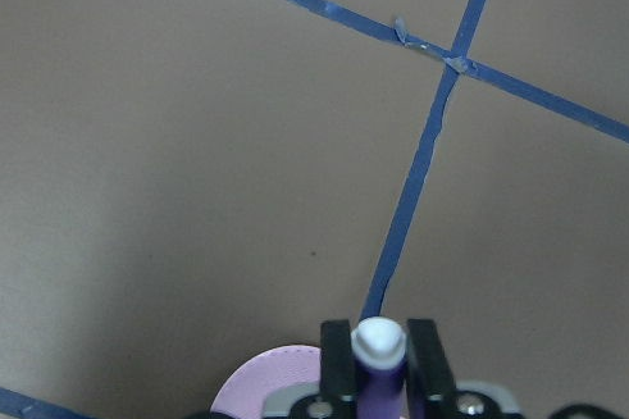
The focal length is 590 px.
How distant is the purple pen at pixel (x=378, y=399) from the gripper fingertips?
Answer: Roughly 1.2 centimeters.
